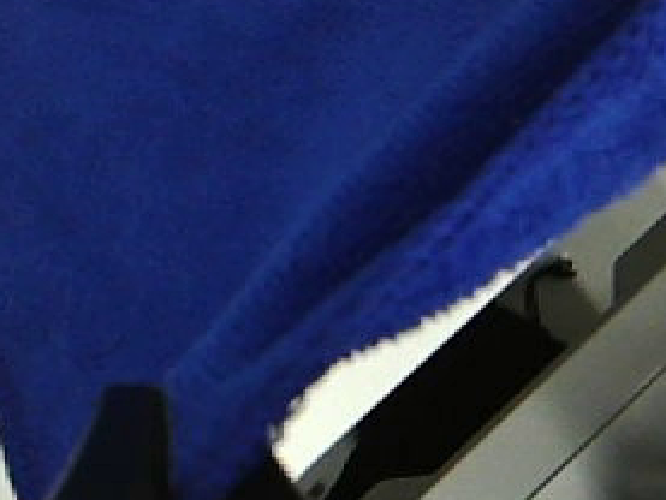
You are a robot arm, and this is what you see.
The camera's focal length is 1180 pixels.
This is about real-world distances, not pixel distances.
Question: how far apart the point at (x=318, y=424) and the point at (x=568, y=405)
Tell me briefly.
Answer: My estimate is 25.0 centimetres.

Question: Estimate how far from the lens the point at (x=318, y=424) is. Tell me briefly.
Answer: 36.4 centimetres or so.

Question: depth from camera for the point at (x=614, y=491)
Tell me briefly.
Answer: The depth is 59.5 centimetres.

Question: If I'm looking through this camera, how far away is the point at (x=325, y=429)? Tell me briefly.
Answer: 36.6 centimetres or so.

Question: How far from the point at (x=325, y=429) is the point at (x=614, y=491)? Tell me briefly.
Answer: They're about 27.1 centimetres apart.

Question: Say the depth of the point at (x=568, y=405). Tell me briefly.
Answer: 58.6 centimetres.

